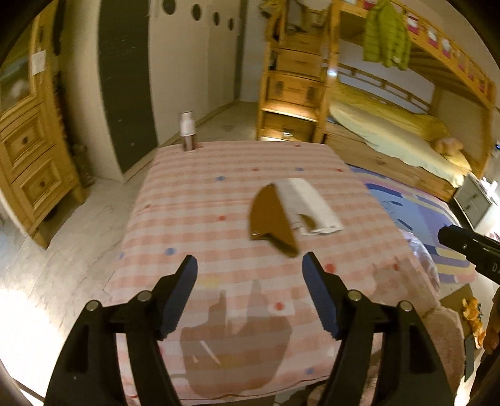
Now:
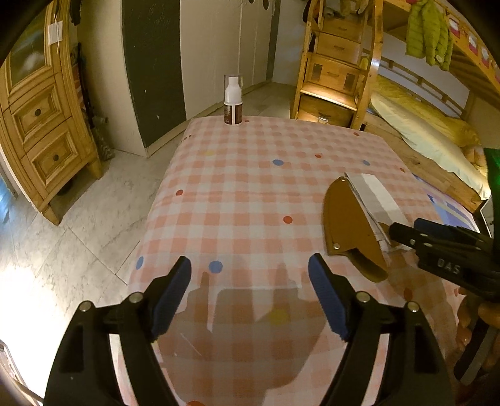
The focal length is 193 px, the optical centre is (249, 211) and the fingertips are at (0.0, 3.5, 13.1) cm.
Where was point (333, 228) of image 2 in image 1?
[254, 221]
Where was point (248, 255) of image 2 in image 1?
[192, 243]
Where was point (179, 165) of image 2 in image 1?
[147, 187]
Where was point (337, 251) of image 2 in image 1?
[256, 236]
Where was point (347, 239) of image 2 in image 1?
[264, 227]
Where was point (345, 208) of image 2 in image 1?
[267, 206]
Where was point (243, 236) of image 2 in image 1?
[189, 231]
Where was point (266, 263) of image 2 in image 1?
[204, 247]
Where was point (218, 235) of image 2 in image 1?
[173, 231]
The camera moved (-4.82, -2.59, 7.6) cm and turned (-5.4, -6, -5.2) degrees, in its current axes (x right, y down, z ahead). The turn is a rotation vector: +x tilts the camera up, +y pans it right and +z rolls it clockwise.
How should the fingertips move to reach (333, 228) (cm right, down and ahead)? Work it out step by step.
Same point in image 1: (254, 221)
Lens distortion: too large to triangulate
Depth: about 17.5 cm
Right of the camera: about 8.2 cm
Down from the camera: about 1.7 cm
From the fingertips = (right, down, depth) - fingertips = (8.2, 1.7, 17.5) - (0.0, 3.5, 13.1) = (8.2, -1.8, 4.4) cm
Would the fingertips close on that exact spot? no
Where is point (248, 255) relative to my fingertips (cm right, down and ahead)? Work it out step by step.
Same point in image 1: (192, 243)
Lens distortion: too large to triangulate
Depth: about 16.3 cm
Right of the camera = (x - centre x) * depth / focal length = (248 - 249) * 16.3 / 193 = -0.1 cm
Down from the camera = (y - centre y) * depth / focal length = (255 - 211) * 16.3 / 193 = 3.7 cm
From the fingertips = (right, down, depth) - fingertips = (-0.1, 3.7, 16.3) - (0.0, 3.5, 13.1) = (-0.1, 0.2, 3.2) cm
Would the fingertips close on that exact spot? no
